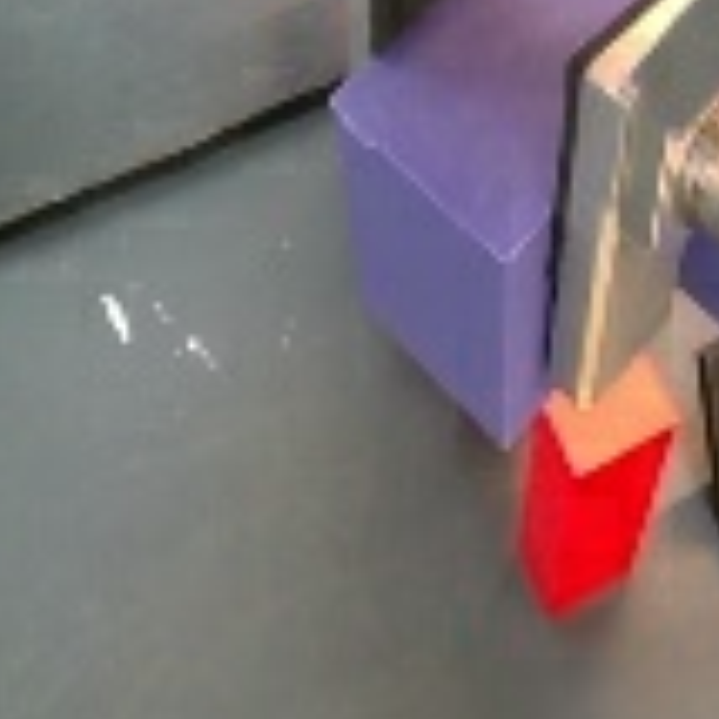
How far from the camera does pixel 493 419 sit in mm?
162

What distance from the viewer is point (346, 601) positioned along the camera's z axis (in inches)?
12.57

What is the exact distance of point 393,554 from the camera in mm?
325

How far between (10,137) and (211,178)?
0.069 metres

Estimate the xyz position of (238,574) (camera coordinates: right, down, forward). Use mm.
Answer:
(-37, 50, 324)

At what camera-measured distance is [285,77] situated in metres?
0.393

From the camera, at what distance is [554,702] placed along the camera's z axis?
0.303 meters

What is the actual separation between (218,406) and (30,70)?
0.109 m

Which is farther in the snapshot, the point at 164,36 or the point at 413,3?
the point at 164,36

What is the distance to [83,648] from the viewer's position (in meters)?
0.316

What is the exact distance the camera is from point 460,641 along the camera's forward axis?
1.024 feet

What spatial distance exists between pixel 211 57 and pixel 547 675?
0.202 meters

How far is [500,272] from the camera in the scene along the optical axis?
14.0 centimetres

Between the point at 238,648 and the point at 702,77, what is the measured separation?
0.227 meters

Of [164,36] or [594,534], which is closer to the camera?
[594,534]

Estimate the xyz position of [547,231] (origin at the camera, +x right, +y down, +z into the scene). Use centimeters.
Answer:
(2.6, -1.3, 14.3)

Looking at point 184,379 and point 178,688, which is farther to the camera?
point 184,379

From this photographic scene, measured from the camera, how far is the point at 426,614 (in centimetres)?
31.6

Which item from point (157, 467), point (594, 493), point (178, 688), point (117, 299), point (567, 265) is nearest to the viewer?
point (567, 265)

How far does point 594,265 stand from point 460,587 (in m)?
0.193

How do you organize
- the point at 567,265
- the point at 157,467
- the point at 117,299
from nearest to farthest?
the point at 567,265 → the point at 157,467 → the point at 117,299

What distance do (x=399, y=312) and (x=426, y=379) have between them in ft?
0.602

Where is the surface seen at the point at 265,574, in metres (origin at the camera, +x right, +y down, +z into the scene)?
(-0.028, 0.050, 0.324)
